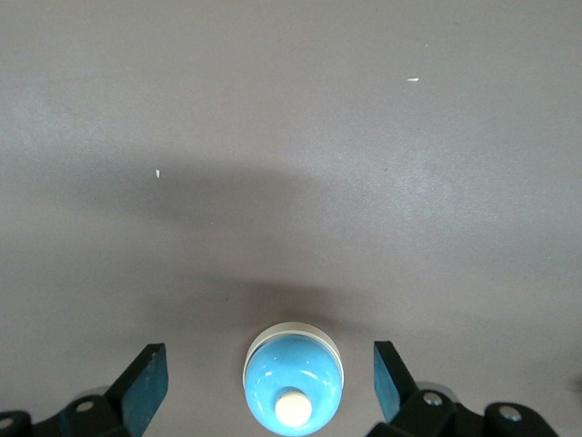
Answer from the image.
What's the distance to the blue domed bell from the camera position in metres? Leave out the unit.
0.193
